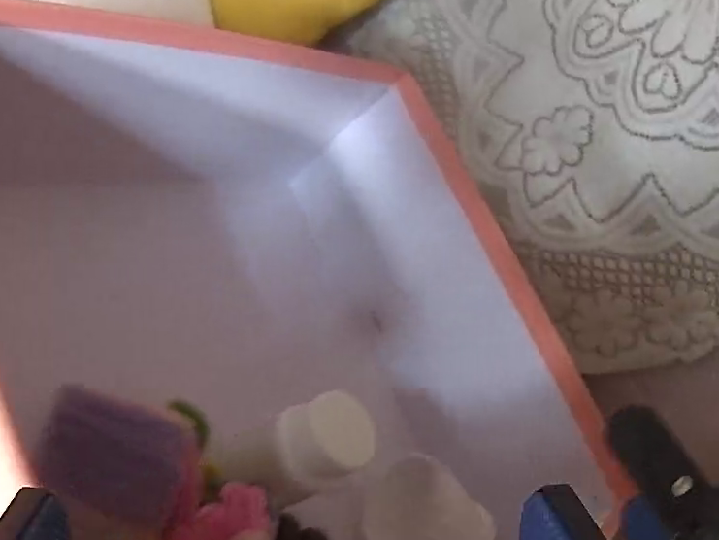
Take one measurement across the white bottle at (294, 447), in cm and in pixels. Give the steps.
Actual size ≈ 3.7 cm
Opposite edges: (279, 414), (315, 491)
Size in the image = √((315 − 279)² + (491 − 414)²) = 85 px
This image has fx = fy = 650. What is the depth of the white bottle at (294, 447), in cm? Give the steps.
Depth = focal length × actual size ÷ size in the image = 650 × 3.7 ÷ 85 = 28.3 cm
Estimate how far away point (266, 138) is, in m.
0.41
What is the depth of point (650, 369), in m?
0.53
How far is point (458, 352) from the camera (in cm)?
41.1
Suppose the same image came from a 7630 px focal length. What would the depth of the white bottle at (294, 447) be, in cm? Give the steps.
Depth = focal length × actual size ÷ size in the image = 7630 × 3.7 ÷ 85 = 332.1 cm
